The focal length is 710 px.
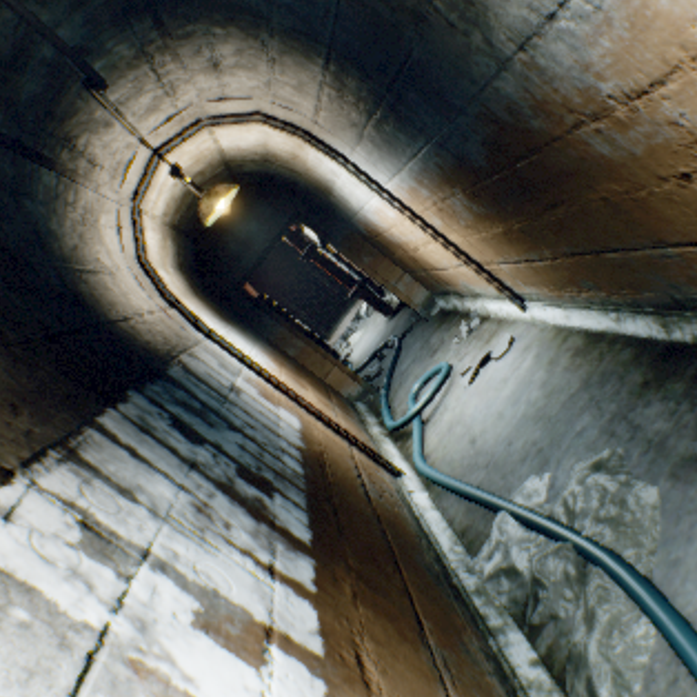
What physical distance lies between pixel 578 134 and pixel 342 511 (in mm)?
1946

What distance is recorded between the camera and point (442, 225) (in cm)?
513

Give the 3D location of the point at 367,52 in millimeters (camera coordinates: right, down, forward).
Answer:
(90, -1333, 3054)

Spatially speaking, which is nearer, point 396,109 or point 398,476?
point 396,109

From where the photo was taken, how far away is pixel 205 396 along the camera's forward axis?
11.6 feet

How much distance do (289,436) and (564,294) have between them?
1.96 meters

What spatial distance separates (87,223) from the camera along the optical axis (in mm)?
4117

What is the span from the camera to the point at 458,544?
4150mm

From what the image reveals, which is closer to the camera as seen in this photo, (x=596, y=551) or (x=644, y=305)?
(x=596, y=551)

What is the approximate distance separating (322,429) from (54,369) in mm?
3012

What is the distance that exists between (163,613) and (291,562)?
803mm

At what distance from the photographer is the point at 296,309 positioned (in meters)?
19.4

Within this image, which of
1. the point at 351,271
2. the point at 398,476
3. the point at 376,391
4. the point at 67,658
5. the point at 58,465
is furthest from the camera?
the point at 351,271

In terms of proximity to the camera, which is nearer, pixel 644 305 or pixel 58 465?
pixel 58 465

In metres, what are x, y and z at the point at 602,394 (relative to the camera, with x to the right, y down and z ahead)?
(1.41, 0.24, 3.85)

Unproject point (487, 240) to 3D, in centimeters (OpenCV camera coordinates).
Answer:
(94, -73, 464)

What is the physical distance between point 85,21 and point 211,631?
2.53 metres

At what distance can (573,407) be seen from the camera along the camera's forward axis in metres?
4.06

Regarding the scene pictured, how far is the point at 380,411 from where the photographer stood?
821 cm

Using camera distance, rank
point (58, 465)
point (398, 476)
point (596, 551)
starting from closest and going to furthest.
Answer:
1. point (58, 465)
2. point (596, 551)
3. point (398, 476)

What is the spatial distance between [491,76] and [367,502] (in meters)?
2.35

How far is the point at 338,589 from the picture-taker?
2.34 metres

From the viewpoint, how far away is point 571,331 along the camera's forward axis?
188 inches
